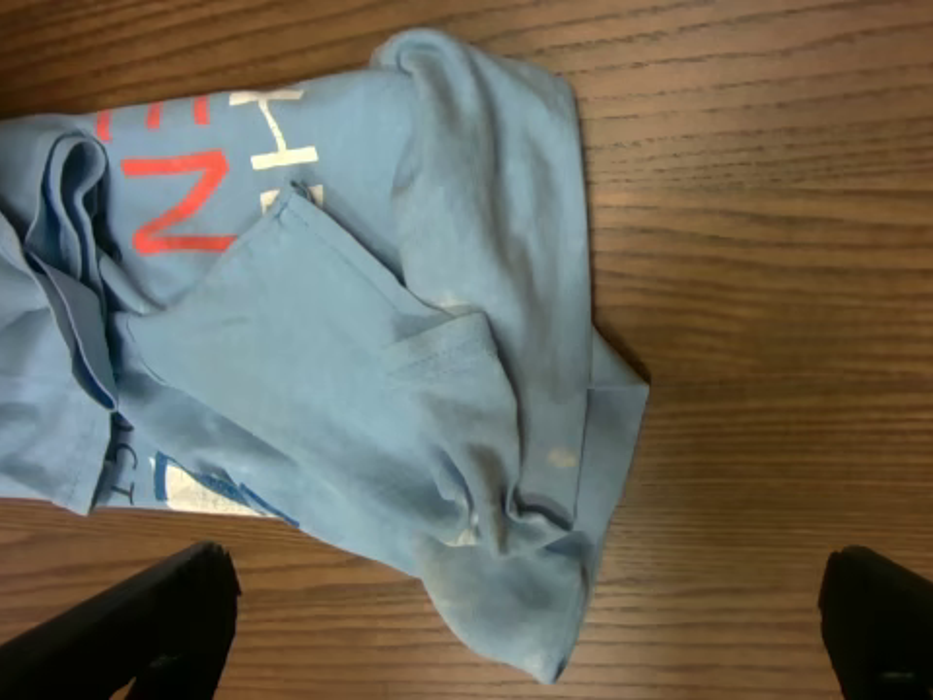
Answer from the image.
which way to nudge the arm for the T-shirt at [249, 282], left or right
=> left
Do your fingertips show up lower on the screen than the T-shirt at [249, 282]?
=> yes
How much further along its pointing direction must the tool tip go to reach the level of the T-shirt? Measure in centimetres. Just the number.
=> 16.4
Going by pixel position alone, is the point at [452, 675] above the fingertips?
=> no
